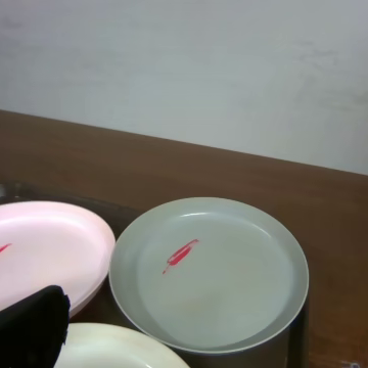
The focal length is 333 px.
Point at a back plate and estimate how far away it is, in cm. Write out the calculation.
Location: (206, 276)
Opposite edges: (109, 276), (308, 276)
Apparent size = 308 − 109 = 199 px
Physical size ≈ 18.6 cm
Distance = focal length × physical size ÷ apparent size = 333 × 18.6 ÷ 199 = 31.1 cm
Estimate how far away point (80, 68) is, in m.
0.623
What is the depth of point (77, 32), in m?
0.594
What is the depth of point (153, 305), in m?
0.295
